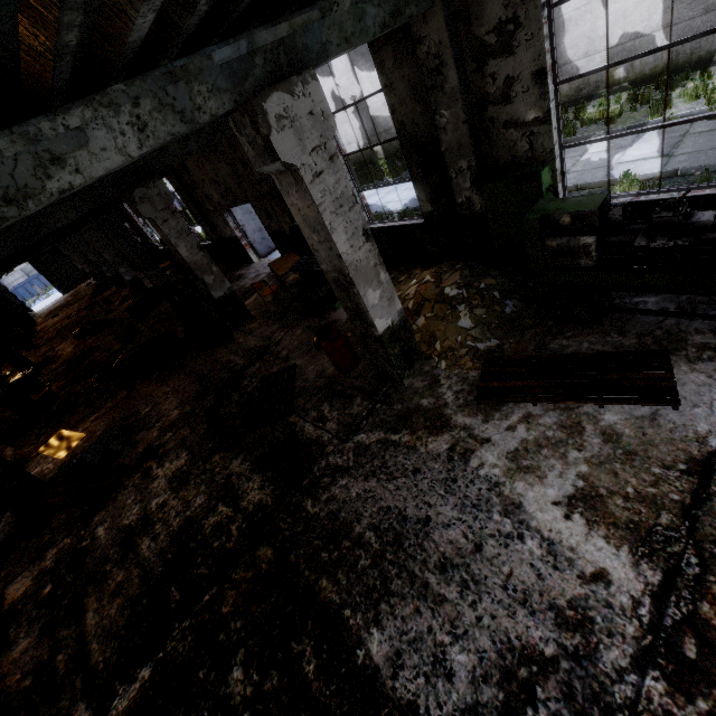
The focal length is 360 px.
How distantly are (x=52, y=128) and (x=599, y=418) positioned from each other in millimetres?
5319

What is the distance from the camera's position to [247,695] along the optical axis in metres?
3.29

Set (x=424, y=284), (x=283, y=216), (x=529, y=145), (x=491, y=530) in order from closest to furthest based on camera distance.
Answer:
1. (x=491, y=530)
2. (x=529, y=145)
3. (x=424, y=284)
4. (x=283, y=216)

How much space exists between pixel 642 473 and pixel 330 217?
399 cm

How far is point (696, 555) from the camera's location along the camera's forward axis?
8.98ft

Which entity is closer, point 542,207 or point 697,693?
point 697,693

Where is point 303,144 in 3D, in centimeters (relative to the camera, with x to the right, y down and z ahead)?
(-55, -215, 360)

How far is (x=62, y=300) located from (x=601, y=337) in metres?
41.6

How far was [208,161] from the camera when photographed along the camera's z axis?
11312 millimetres

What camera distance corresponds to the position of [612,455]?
11.5ft

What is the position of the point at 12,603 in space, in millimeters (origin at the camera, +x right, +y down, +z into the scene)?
(-5321, 3786, 5520)

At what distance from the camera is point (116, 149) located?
2.72 metres

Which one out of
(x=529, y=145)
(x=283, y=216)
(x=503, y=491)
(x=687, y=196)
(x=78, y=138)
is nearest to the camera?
(x=78, y=138)

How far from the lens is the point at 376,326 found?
188 inches

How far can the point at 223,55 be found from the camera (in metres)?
2.96

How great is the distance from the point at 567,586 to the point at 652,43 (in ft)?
49.1

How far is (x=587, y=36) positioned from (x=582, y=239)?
1197 centimetres

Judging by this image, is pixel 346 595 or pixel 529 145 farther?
pixel 529 145

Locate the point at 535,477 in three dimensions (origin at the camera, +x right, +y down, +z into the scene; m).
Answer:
(1.82, 1.22, 3.67)

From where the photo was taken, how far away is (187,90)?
9.52 ft

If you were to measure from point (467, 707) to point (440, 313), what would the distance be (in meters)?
4.60

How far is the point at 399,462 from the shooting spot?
4.48m

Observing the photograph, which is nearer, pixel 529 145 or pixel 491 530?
pixel 491 530
